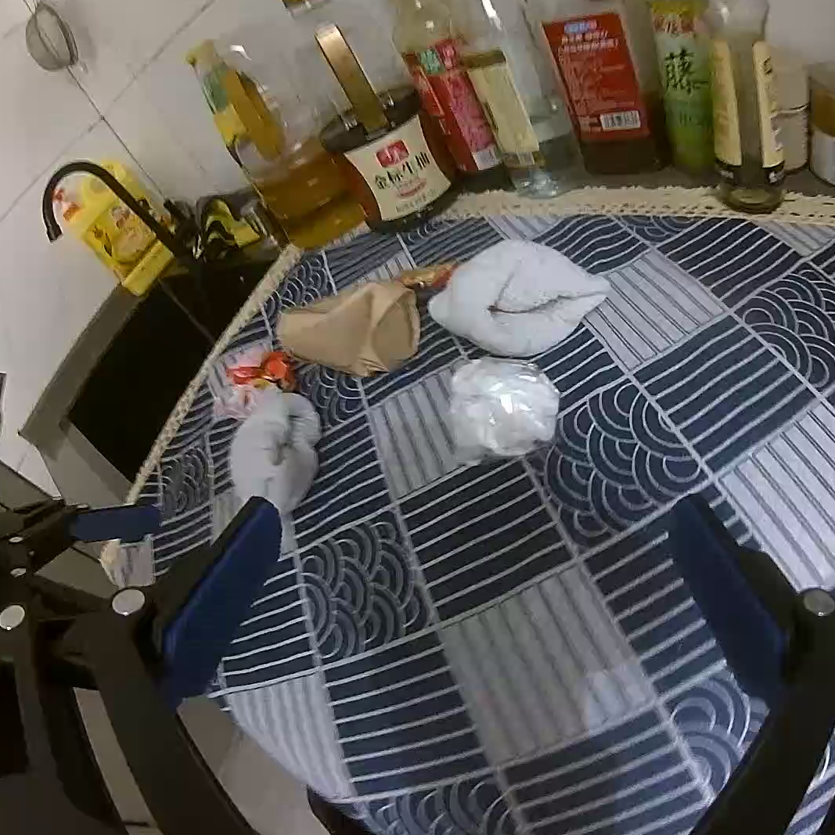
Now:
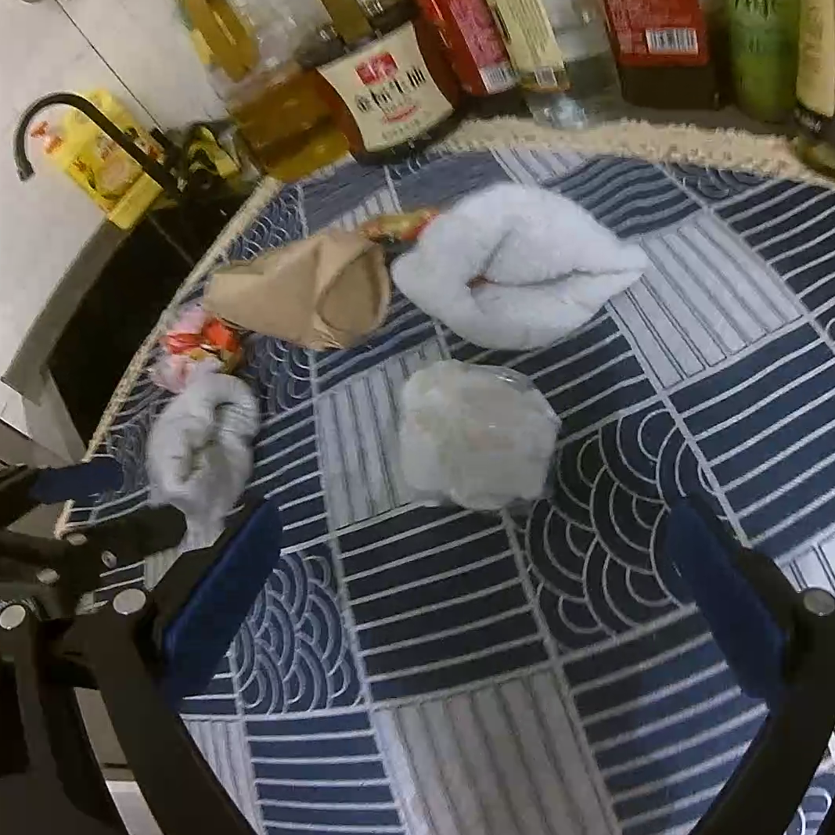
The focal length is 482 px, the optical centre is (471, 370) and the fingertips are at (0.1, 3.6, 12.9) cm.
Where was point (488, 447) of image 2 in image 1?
[516, 413]
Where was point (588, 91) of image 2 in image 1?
[558, 166]
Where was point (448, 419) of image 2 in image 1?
[488, 397]
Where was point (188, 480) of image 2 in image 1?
[278, 467]
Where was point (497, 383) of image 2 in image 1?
[518, 370]
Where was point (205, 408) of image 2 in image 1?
[282, 417]
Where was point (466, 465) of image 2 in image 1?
[503, 426]
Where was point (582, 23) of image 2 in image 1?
[551, 111]
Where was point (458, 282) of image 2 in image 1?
[480, 311]
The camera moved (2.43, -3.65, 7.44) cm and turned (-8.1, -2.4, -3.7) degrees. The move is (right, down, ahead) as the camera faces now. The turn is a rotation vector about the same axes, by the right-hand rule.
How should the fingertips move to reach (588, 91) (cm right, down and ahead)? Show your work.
Match in image 1: (558, 166)
Lens distortion: too large to triangulate
Depth ≈ 25.1 cm
Right of the camera ≈ 7.1 cm
Down from the camera ≈ -16.9 cm
Offset = (right, down, depth) - fingertips = (7.1, -16.9, 25.1) - (0.1, 3.6, 12.9) = (7.0, -20.5, 12.2) cm
Is that point where the fingertips would close? no
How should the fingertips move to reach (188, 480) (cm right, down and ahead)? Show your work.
Match in image 1: (278, 467)
Lens distortion: too large to triangulate
Depth ≈ 18.3 cm
Right of the camera ≈ -12.6 cm
Down from the camera ≈ 4.9 cm
Offset = (right, down, depth) - fingertips = (-12.6, 4.9, 18.3) - (0.1, 3.6, 12.9) = (-12.7, 1.3, 5.4) cm
Is that point where the fingertips would close? no
